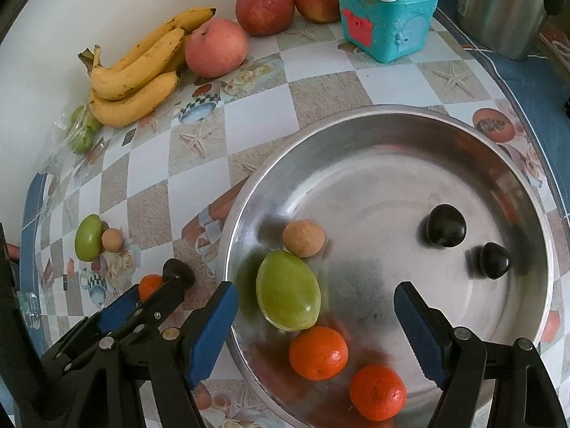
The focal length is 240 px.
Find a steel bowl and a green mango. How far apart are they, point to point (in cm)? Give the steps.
Steel bowl: pixel (367, 173), depth ≈ 17.1 cm
Green mango: pixel (288, 290), depth ≈ 13.1 cm
Difference across the image ≈ 9.1 cm
Depth difference = 17.1 - 13.1 = 4.0 cm
Straight-line distance = √(difference across the image² + depth difference²) = √(9.1² + 4.0²) = 9.9 cm
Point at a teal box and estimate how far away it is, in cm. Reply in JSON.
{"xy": [389, 30], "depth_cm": 15.3}
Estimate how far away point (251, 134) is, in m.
0.194
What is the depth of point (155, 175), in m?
0.201
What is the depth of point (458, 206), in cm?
15.7
